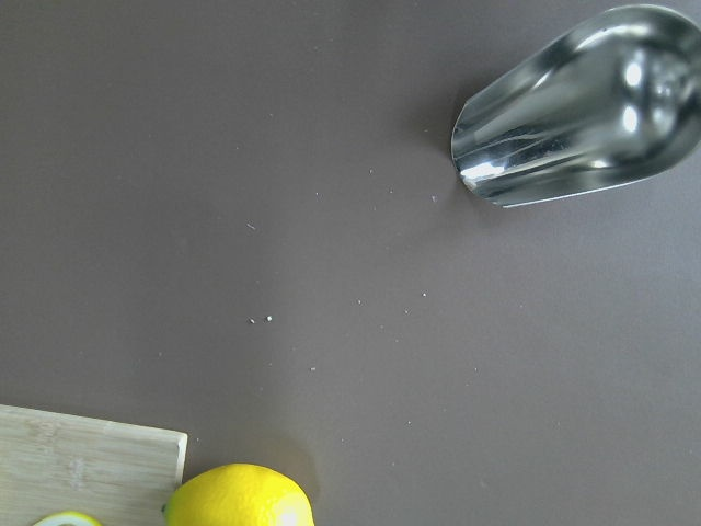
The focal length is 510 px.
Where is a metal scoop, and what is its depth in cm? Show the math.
Pixel: (599, 112)
Edge pixels: (563, 35), (597, 189)
Size in the image = sqrt((597 - 563)^2 + (189 - 35)^2) = 158 px
True size ≈ 9.2 cm
Depth = focal length * true size / size in the image = 510 * 9.2 / 158 = 29.7 cm
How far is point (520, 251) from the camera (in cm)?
33.4
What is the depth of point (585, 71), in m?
0.295
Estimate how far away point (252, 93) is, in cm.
31.8
